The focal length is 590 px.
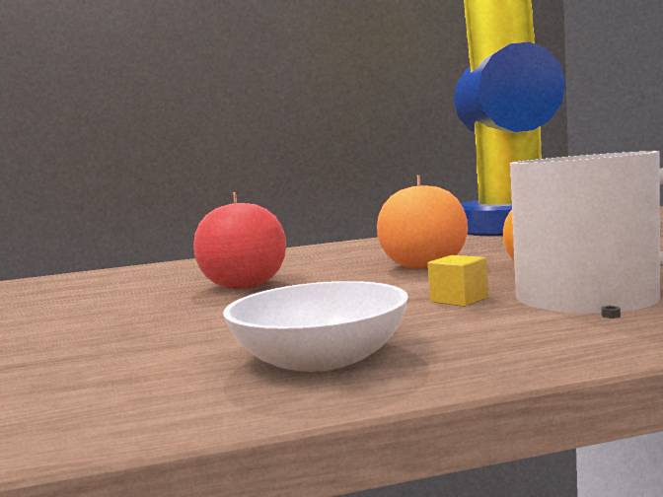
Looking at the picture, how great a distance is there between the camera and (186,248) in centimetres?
92.5

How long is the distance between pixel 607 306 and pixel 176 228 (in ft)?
2.298

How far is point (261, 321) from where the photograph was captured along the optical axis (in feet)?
1.110

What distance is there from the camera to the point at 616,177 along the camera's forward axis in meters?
0.342

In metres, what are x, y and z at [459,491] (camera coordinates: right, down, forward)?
(0.234, 0.446, 1.083)

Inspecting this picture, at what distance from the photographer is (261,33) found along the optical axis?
90.8 centimetres

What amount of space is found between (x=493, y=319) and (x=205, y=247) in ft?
0.798

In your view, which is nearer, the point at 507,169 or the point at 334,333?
the point at 334,333

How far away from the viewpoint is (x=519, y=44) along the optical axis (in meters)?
0.656

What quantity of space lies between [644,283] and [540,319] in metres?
0.068

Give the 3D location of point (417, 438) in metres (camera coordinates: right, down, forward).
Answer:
(0.035, 0.078, 0.242)

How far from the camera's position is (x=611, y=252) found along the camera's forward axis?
349mm

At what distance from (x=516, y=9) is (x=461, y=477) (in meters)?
0.804

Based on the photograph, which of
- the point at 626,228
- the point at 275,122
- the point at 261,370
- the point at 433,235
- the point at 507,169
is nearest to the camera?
the point at 261,370

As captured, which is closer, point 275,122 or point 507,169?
point 507,169

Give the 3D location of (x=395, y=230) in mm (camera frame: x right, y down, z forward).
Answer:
(54, -16, 506)

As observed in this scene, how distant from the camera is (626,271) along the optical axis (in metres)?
0.351

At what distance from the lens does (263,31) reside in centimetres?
90.8

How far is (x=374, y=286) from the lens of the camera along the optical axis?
344 millimetres

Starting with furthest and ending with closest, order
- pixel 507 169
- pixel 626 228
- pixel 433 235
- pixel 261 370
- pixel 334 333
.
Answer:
pixel 507 169 > pixel 433 235 > pixel 626 228 > pixel 261 370 > pixel 334 333

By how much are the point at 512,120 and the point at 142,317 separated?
0.457 m

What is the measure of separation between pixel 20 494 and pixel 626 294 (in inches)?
12.84
